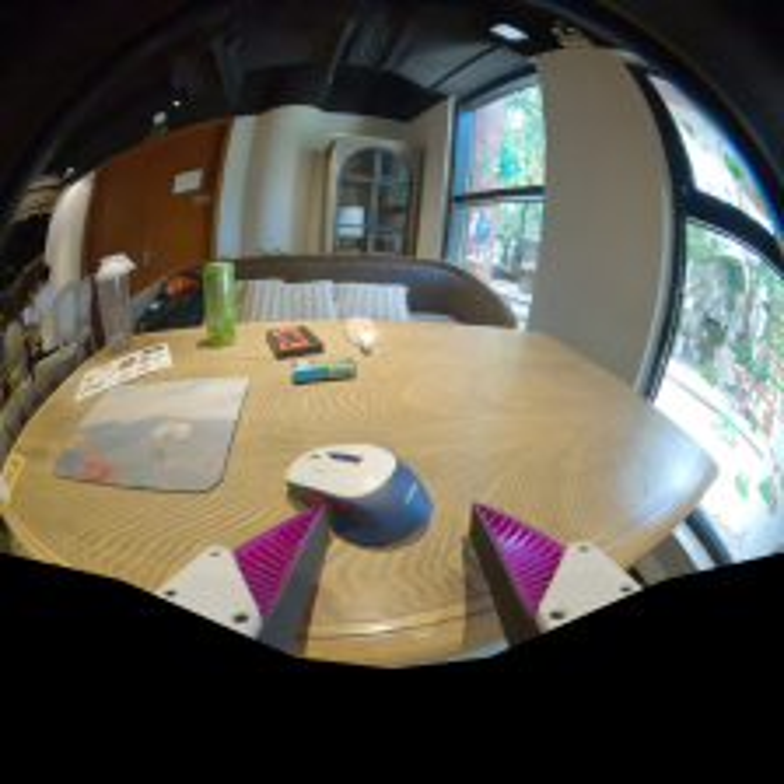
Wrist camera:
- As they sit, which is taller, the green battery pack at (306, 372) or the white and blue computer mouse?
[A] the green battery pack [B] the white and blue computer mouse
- B
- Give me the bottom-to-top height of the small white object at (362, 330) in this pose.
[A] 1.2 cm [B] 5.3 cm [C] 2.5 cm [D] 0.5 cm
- C
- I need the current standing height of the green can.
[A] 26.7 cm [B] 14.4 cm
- B
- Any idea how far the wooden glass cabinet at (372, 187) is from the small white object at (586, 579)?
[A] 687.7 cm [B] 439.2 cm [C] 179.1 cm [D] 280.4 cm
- D
